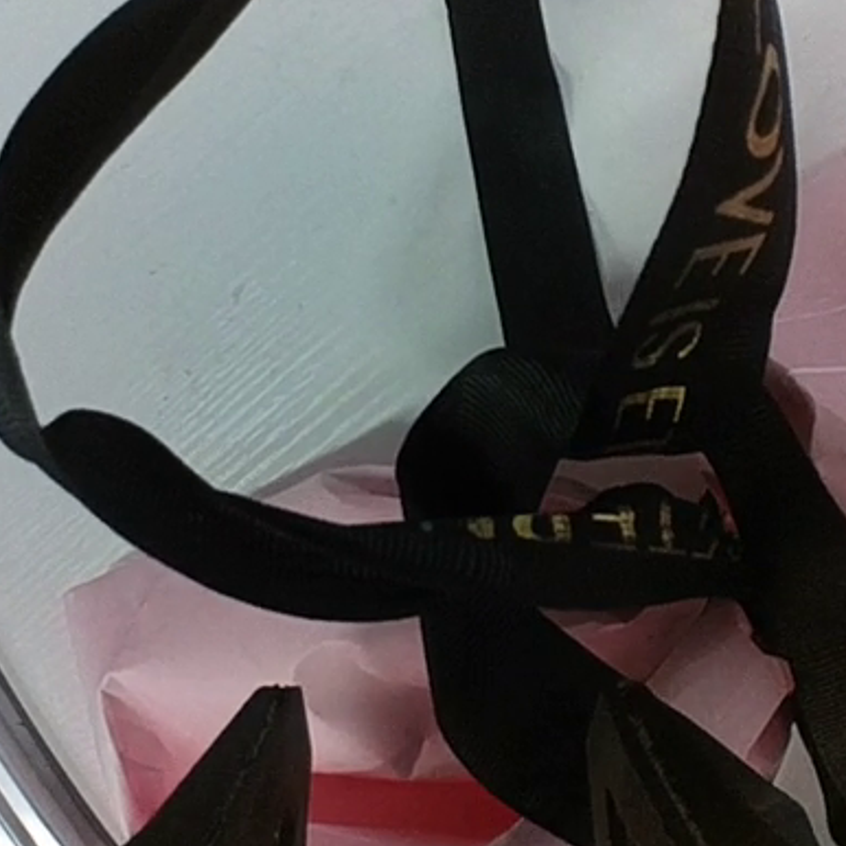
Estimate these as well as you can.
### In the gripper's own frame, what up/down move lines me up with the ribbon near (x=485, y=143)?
up by 5.0 cm

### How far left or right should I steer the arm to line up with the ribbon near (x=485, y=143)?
right by 0.8 cm

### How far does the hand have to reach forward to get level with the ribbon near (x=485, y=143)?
roughly 12.6 cm

